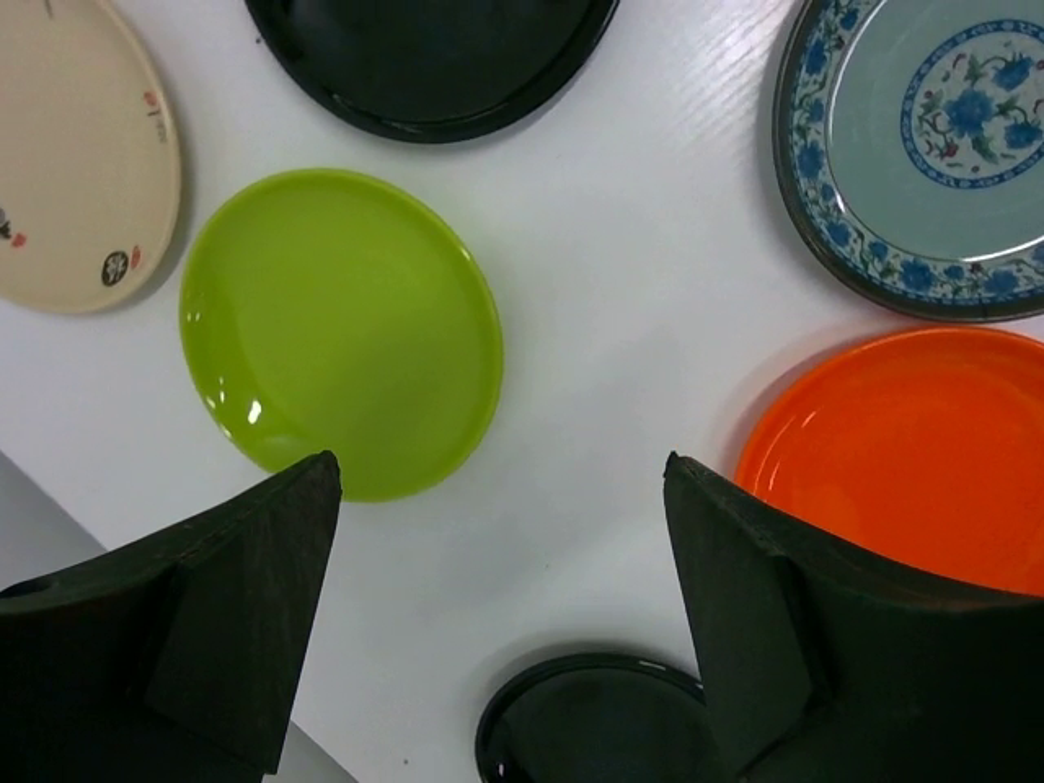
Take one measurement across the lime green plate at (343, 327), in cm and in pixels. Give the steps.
True size: about 14.9 cm
Edges: (185, 274), (497, 389)
Apparent size = sqrt((497 - 185)^2 + (389 - 274)^2) = 333 px
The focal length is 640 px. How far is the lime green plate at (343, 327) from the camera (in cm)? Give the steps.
Distance = focal length * true size / apparent size = 640 * 14.9 / 333 = 28.6 cm
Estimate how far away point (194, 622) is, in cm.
8.6
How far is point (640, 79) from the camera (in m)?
0.239
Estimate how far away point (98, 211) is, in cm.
29.3
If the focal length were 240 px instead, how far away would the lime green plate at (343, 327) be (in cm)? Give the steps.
Distance = focal length * true size / apparent size = 240 * 14.9 / 333 = 10.7 cm
